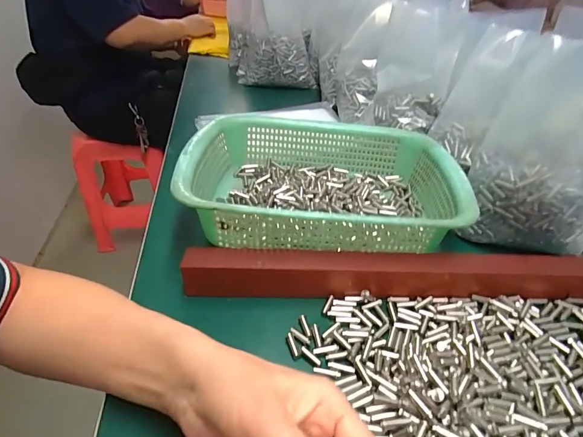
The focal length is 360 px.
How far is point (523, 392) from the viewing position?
24.8cm

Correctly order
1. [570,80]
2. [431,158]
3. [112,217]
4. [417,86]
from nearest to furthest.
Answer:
[570,80], [431,158], [417,86], [112,217]

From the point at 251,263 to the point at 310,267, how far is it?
5.2cm

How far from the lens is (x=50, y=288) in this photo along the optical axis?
0.283 meters

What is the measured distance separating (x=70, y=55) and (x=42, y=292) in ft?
3.547

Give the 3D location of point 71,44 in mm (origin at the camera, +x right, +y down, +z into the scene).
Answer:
(-630, -503, 1080)

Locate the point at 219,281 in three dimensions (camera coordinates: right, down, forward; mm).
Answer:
(-63, 56, 321)

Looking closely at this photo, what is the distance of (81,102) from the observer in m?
1.170

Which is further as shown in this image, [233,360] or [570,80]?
[570,80]

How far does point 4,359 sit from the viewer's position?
28.4cm

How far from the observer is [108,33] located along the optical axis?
104.7 centimetres

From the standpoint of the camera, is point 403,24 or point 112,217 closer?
point 403,24

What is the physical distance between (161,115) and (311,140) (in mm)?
892

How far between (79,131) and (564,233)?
4.454 ft

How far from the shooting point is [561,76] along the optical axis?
0.317 metres

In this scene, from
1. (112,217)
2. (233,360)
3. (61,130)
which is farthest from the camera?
(112,217)

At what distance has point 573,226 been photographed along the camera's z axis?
35.3 centimetres

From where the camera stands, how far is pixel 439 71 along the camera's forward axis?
0.480 metres

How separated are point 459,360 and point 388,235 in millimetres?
164

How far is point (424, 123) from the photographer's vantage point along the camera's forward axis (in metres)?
0.519

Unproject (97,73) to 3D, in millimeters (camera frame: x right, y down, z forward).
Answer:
(-577, -435, 1119)

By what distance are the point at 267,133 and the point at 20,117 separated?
44.82 inches

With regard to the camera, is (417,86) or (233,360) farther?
(417,86)
